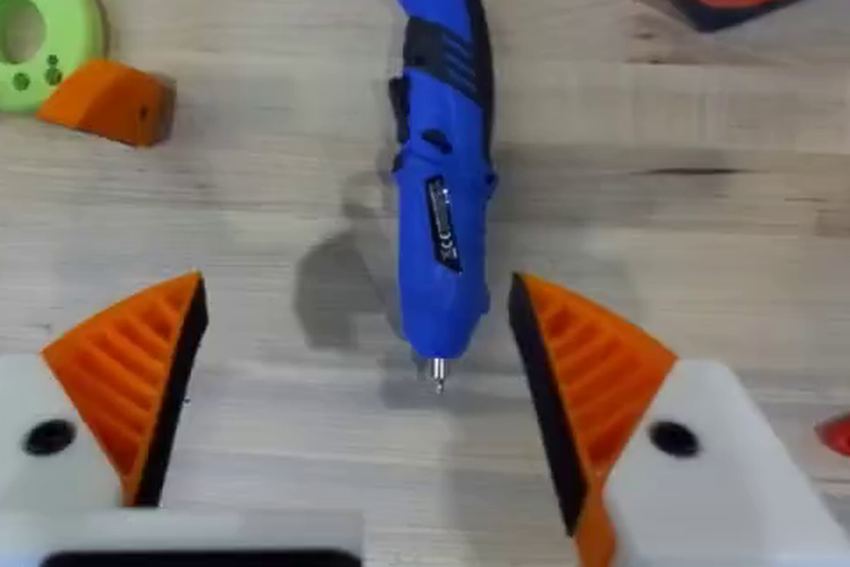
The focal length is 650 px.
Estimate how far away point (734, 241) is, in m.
0.362
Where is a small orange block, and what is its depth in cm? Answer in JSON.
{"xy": [112, 103], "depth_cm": 31.6}
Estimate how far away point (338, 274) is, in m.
0.378
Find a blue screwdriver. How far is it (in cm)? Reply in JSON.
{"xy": [442, 90], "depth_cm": 32.9}
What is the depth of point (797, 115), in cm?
35.4
